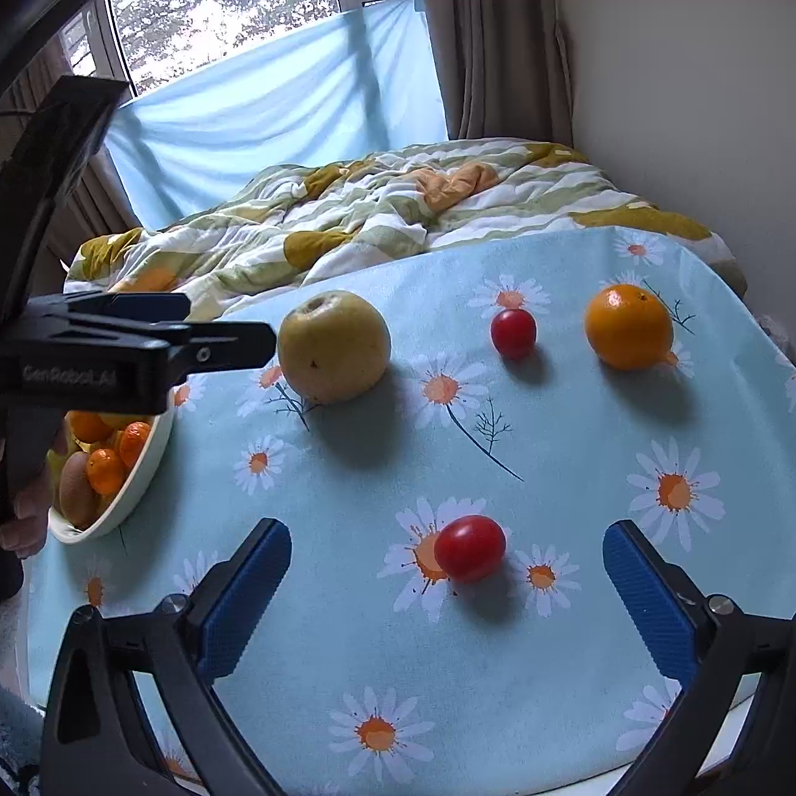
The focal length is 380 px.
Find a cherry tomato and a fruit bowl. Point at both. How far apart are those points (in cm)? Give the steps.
Cherry tomato: pixel (469, 548), depth ≈ 15.8 cm
Fruit bowl: pixel (136, 483), depth ≈ 19.2 cm
Difference in the image plane ≈ 22.3 cm
Depth difference = 19.2 − 15.8 = 3.4 cm
Straight-line distance = √(difference in the image plane² + depth difference²) = √(22.3² + 3.4²) = 22.6 cm
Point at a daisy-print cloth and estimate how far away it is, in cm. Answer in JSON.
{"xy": [566, 465], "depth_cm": 19.9}
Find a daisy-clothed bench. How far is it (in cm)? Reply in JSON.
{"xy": [566, 673], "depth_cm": 14.0}
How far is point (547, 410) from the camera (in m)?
0.220
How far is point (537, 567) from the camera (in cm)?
17.2
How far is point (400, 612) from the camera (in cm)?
16.7
